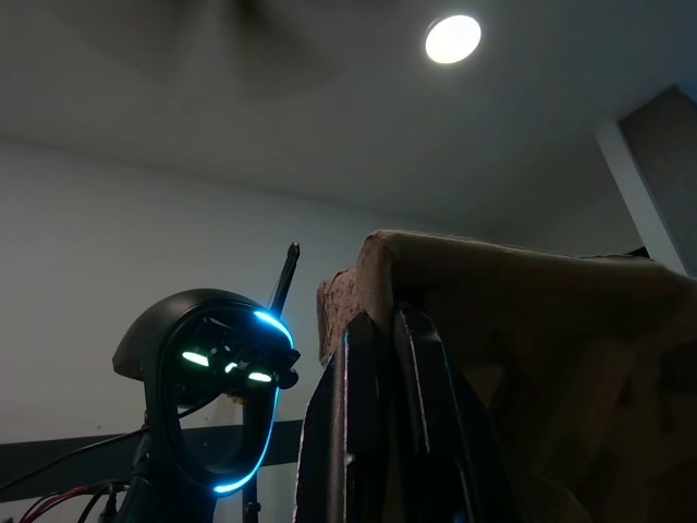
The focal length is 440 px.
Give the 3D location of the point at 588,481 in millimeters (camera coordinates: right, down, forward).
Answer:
(70, 66, 130)

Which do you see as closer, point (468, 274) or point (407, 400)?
point (407, 400)

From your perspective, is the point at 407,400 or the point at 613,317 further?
the point at 613,317

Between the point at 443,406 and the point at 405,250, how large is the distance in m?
0.041

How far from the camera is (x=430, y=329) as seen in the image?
3.37 inches

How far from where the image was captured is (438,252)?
10.5cm

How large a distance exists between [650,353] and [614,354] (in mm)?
13

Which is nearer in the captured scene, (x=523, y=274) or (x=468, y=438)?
(x=468, y=438)

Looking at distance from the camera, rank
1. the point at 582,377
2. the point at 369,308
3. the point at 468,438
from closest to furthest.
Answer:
1. the point at 468,438
2. the point at 369,308
3. the point at 582,377

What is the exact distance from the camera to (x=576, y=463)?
130 millimetres

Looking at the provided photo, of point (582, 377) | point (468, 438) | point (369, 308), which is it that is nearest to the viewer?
point (468, 438)

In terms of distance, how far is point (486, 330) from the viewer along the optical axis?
0.120 metres

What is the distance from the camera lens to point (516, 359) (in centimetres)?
12.6

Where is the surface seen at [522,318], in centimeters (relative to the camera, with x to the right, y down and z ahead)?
(4.8, 1.7, 12.2)

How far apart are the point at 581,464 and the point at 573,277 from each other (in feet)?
0.185

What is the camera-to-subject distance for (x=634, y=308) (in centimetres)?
13.5

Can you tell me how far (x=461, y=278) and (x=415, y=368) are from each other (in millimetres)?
39

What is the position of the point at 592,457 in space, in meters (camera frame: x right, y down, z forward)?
(0.073, 0.060, 0.131)

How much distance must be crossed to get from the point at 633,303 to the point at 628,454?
0.046 metres

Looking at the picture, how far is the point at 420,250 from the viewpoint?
0.342 ft

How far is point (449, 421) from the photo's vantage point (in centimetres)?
7.0

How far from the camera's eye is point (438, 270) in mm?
107

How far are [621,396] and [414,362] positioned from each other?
0.095m
